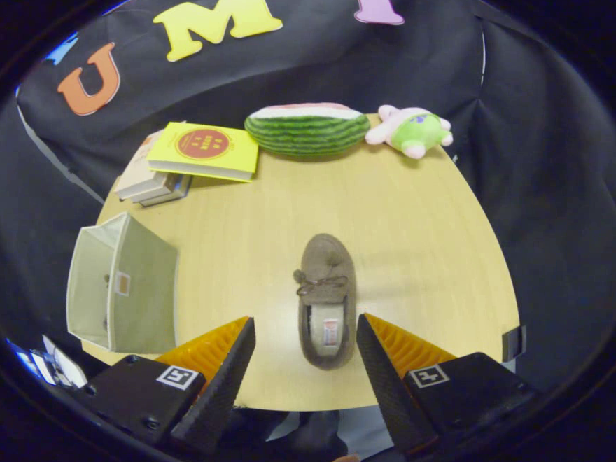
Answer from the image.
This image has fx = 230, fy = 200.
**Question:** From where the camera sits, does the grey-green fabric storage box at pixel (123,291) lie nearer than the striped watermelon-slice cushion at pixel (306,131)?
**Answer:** yes

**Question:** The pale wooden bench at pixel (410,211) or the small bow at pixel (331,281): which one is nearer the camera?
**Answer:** the small bow

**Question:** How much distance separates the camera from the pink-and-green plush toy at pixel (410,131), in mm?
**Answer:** roughly 407 millimetres

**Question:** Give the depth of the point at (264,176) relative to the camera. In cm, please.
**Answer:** roughly 52.3 centimetres

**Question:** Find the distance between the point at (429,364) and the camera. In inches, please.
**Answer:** roughly 3.0 inches

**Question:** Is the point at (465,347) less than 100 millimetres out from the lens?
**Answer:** no

